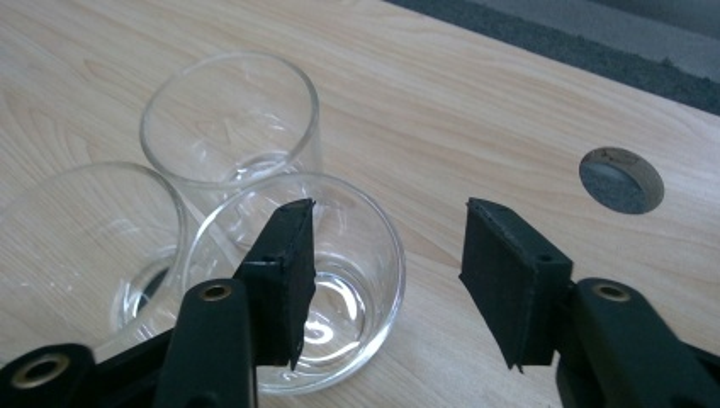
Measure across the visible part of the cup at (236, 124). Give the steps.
Physical size ≈ 7.1 cm
Endpoints: (148, 159), (316, 94)
Size in pixels = √((316 − 148)² + (159 − 94)²) = 180 px
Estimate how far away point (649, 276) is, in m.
0.200
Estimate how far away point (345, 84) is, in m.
0.273
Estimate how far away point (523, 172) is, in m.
0.233
